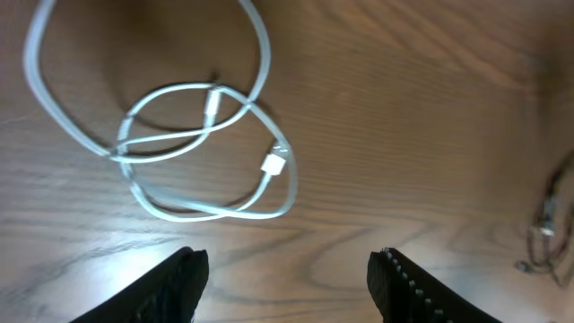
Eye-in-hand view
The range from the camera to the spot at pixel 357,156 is 28 cm.
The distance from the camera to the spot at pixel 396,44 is 26 cm.
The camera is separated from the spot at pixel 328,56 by 24 cm.
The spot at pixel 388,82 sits 27 cm from the camera.
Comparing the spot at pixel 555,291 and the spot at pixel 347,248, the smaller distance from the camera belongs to the spot at pixel 347,248.
